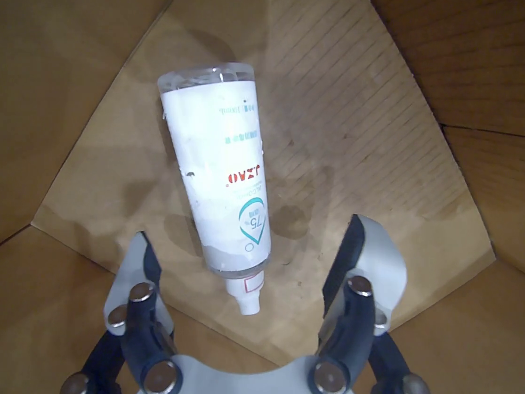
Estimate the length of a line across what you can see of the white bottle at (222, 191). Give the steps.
Physical span ≈ 4.0 cm
Edges: (188, 197), (265, 184)
Span in the image = √((265 - 188)² + (197 - 184)²) = 78 px
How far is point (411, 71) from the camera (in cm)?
12.8
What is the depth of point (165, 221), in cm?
15.6
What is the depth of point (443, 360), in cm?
18.5
